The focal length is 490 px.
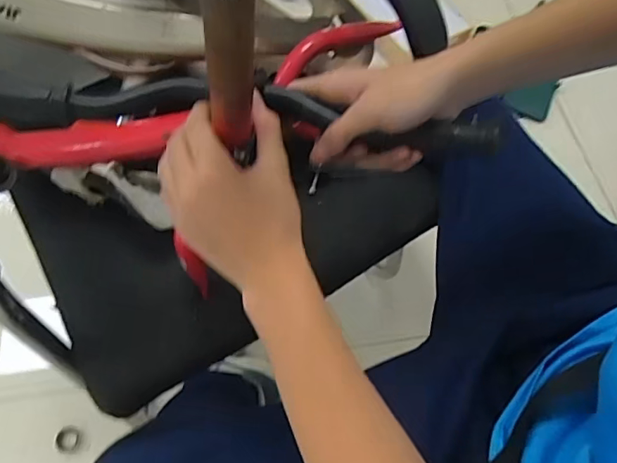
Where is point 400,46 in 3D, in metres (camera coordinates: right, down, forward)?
(0.119, -0.242, 0.655)

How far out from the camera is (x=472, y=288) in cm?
55.5

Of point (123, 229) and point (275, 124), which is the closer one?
point (275, 124)

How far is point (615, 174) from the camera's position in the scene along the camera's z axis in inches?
51.96

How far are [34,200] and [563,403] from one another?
1.999 ft

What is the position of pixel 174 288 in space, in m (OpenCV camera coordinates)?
(-0.151, 0.063, 0.543)

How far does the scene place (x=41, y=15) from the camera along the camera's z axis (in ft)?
1.673

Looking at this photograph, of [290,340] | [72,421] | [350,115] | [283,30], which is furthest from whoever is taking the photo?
[72,421]

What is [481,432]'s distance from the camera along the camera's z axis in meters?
0.462

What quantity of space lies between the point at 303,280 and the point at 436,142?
5.96 inches

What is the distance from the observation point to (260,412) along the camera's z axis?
0.497 meters

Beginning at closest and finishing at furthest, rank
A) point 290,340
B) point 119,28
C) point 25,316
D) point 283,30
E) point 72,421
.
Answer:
point 290,340, point 25,316, point 119,28, point 283,30, point 72,421

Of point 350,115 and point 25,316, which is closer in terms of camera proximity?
point 350,115

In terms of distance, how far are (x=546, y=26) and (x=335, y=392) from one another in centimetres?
30.4

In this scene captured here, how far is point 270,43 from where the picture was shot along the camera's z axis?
59.4 centimetres

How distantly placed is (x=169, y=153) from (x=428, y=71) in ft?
0.661

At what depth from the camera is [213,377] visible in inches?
20.36

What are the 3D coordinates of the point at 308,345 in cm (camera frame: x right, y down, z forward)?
(-0.1, 7.6, 33.2)

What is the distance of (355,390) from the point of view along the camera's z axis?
32.5cm

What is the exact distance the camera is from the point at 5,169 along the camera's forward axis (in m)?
0.516

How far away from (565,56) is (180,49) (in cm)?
39.1

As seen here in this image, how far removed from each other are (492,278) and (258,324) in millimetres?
326
